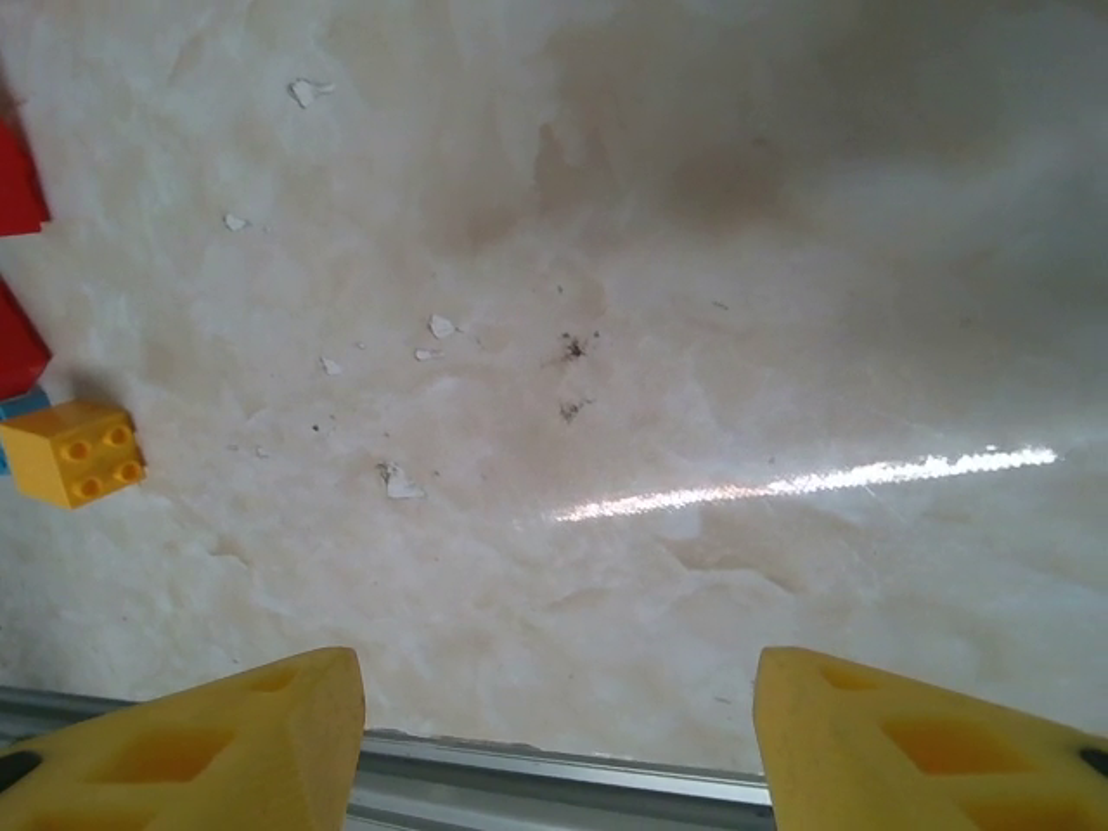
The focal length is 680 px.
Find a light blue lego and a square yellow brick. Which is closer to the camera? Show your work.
Light blue lego: pixel (28, 402), depth ≈ 30.3 cm
Square yellow brick: pixel (71, 450), depth ≈ 26.1 cm
Compare the depths: 26.1 < 30.3
Closer to the camera: square yellow brick
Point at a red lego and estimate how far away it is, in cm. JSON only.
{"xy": [25, 355], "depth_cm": 28.6}
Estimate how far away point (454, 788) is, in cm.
26.5
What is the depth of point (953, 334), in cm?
13.0
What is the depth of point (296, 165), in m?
0.19
